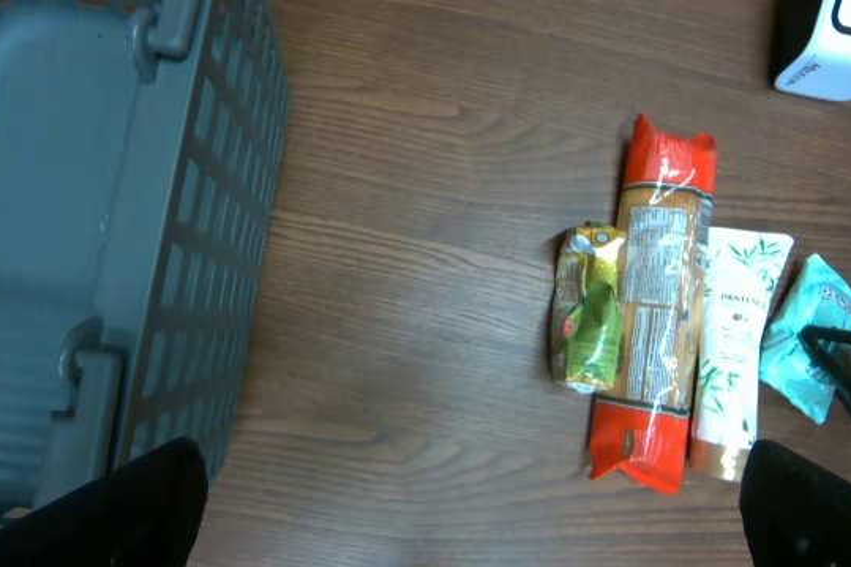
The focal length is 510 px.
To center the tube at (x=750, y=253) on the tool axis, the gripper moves 24.5 centimeters to the right and 9.7 centimeters down.
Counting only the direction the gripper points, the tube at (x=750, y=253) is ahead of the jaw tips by 33.8 centimeters.
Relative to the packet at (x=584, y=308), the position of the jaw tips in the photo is lower.
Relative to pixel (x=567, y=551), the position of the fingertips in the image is higher.
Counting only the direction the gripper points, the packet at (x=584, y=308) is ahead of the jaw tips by 27.7 centimeters.
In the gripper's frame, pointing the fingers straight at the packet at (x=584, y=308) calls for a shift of 9.1 centimeters to the right and 11.8 centimeters down.
